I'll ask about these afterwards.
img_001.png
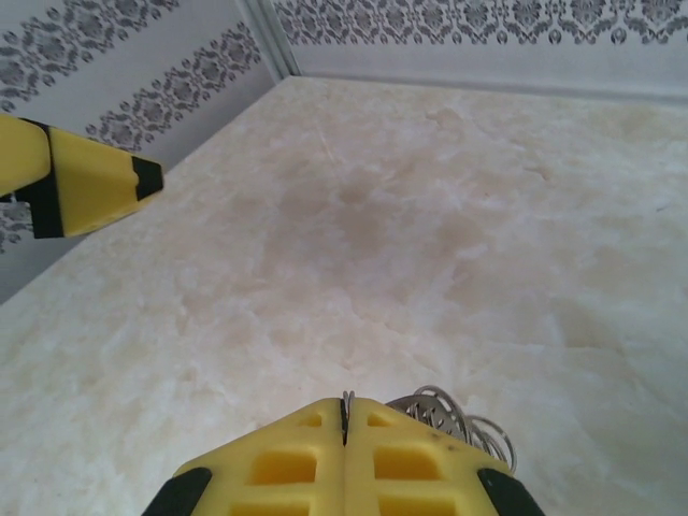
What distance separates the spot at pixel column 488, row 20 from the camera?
Around 0.471 m

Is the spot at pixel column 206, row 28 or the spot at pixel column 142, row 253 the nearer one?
The spot at pixel column 142, row 253

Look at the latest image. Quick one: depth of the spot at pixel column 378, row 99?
Around 0.568 m

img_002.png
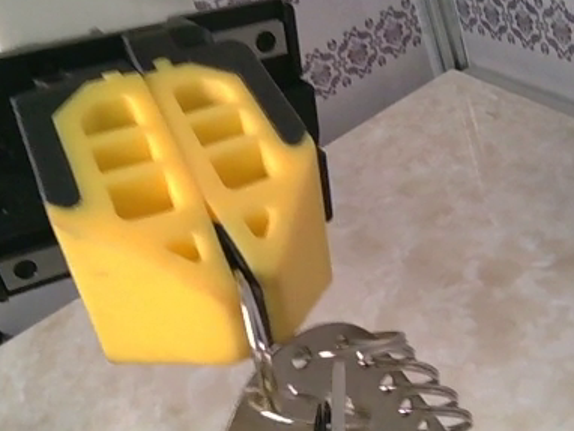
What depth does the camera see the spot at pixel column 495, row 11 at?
Around 0.724 m

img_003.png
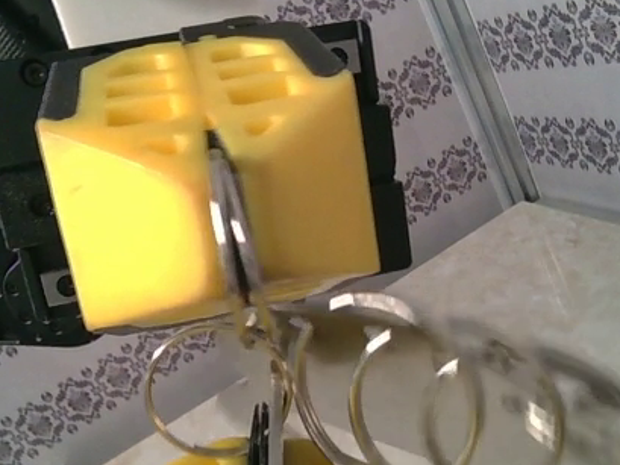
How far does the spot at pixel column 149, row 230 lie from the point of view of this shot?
Around 0.074 m

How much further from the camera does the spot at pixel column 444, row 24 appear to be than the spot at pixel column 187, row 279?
Around 0.707 m

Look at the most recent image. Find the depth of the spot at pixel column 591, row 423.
Around 0.460 m

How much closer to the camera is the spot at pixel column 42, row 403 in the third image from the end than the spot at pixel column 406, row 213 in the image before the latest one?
0.219 m

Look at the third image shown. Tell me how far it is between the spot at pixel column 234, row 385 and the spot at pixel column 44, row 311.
Around 0.618 m

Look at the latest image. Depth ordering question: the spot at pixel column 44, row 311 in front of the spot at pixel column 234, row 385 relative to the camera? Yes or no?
Yes

